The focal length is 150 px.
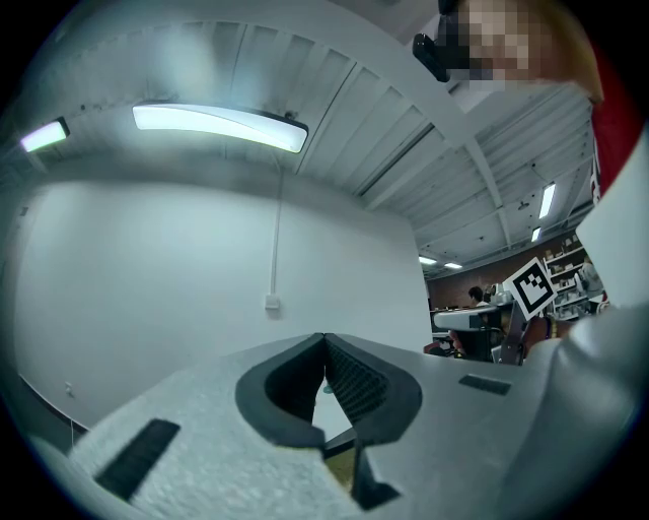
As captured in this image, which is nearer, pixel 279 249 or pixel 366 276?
pixel 279 249

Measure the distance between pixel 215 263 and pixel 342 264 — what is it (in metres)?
1.01

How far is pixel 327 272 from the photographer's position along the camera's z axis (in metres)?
1.27

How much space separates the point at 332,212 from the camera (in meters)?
1.52

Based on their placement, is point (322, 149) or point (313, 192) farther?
point (313, 192)

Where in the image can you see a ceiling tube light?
[219,124]

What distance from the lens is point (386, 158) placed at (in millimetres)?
1320

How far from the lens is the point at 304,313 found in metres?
1.08

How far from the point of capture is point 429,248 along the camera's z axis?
359.0cm

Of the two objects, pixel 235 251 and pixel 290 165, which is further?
pixel 290 165

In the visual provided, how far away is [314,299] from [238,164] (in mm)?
1433

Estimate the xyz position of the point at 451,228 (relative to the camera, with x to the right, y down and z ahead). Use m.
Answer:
(2.591, -0.632, 2.556)

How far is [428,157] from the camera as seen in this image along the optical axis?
1.06 meters

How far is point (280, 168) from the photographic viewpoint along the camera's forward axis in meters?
1.39

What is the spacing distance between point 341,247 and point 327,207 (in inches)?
17.46

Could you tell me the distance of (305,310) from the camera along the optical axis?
3.572ft

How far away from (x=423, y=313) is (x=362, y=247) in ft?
4.01

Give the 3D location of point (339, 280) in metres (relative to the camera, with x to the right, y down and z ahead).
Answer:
(0.126, 0.188, 1.295)
